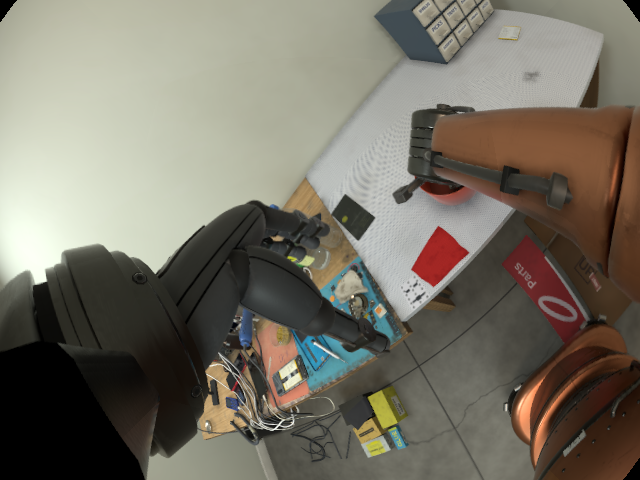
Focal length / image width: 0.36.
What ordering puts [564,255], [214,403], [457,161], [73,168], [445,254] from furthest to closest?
[214,403]
[564,255]
[73,168]
[445,254]
[457,161]

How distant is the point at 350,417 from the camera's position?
1045 mm

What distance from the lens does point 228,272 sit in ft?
0.236

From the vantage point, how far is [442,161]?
134 mm

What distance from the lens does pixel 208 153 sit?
2.123 feet

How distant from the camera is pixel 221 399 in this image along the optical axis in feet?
2.758

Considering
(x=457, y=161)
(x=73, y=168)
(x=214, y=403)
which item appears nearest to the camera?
(x=457, y=161)

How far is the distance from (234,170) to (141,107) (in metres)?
0.383

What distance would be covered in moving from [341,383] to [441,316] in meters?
0.763

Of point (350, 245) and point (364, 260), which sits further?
point (350, 245)

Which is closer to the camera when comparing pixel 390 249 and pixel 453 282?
pixel 390 249

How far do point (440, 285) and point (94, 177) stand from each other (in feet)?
3.367

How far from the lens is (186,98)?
0.508 metres

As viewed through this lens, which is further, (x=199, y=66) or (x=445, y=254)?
(x=199, y=66)

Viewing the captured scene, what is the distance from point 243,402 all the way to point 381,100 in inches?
45.40

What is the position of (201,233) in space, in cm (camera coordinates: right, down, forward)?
(-4.5, -0.2, 8.1)

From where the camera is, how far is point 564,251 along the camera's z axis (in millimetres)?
611

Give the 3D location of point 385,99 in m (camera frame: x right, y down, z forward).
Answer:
(0.208, -0.446, 0.628)

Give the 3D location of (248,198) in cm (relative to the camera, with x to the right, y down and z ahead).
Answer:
(-25.9, -15.0, 80.9)

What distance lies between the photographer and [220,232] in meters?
0.082

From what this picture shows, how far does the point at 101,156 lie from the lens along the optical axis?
47.9cm

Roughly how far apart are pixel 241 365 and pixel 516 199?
92.8 cm

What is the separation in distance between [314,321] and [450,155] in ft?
0.441
